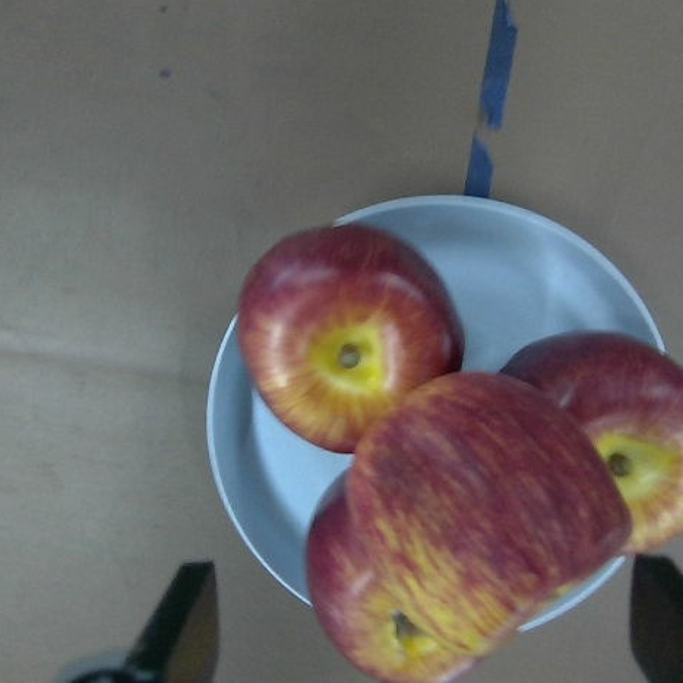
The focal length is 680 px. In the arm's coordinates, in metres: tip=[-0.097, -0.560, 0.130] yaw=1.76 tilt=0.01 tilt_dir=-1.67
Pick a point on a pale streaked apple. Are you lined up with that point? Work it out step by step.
Pale streaked apple: at (483, 493)
Where the gripper would land: (418, 557)
Offset right in the picture: about 0.016 m
Offset up in the picture: about 0.018 m
Picture right, in the arm's axes = (cos(yaw), sin(yaw)) = (cos(1.76), sin(1.76)) = (-0.188, 0.982)
Picture up, in the arm's axes = (-sin(yaw), cos(yaw)) = (-0.982, -0.188)
Move = offset right * picture right + offset up * picture up = 0.016 * (-0.188, 0.982) + 0.018 * (-0.982, -0.188) = (-0.021, 0.012) m
Target = tip + move = (-0.097, -0.560) + (-0.021, 0.012) = (-0.118, -0.548) m
Distance to move = sqrt((-0.021)^2 + 0.012^2) = 0.024 m
Lined up (within 0.02 m)? 0.024 >= 0.02, so no
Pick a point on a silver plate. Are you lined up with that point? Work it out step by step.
Silver plate: at (543, 259)
Where the gripper would land: (418, 557)
Offset right in the picture: about 0.054 m
Offset up in the picture: about 0.074 m
Picture right, in the arm's axes = (cos(yaw), sin(yaw)) = (cos(1.76), sin(1.76)) = (-0.188, 0.982)
Picture up, in the arm's axes = (-sin(yaw), cos(yaw)) = (-0.982, -0.188)
Move = offset right * picture right + offset up * picture up = 0.054 * (-0.188, 0.982) + 0.074 * (-0.982, -0.188) = (-0.083, 0.039) m
Target = tip + move = (-0.097, -0.560) + (-0.083, 0.039) = (-0.180, -0.521) m
Distance to move = sqrt((-0.083)^2 + 0.039^2) = 0.092 m
Lined up (within 0.02 m)? 0.092 >= 0.02, so no
